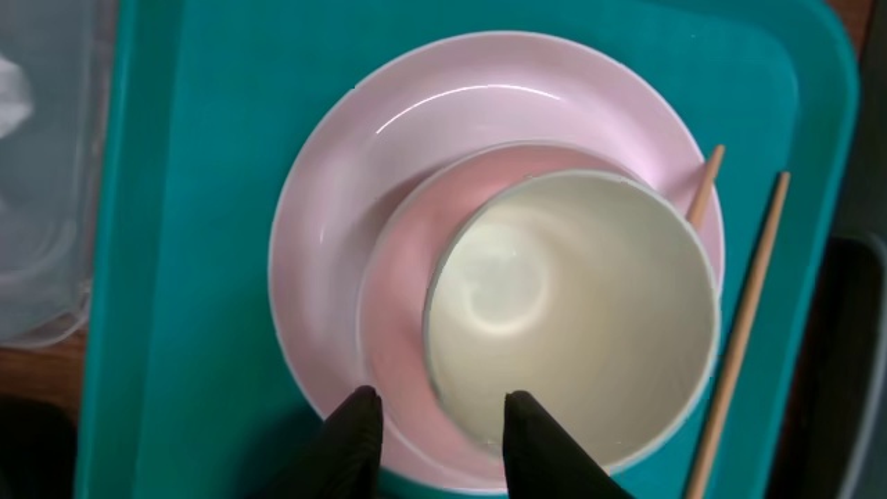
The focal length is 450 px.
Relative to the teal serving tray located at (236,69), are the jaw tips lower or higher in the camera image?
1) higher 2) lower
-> 2
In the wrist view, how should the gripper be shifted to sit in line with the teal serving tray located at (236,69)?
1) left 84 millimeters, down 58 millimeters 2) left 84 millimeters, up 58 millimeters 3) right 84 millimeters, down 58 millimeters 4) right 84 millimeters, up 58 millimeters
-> 2
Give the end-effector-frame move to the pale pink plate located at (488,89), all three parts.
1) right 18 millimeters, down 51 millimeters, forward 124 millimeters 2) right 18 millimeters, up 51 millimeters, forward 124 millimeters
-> 2
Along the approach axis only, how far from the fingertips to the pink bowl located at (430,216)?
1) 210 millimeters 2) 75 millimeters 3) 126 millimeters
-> 2
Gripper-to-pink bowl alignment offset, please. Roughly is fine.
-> left 4 millimeters, up 14 millimeters
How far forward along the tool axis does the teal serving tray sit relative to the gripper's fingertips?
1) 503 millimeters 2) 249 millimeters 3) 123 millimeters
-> 3
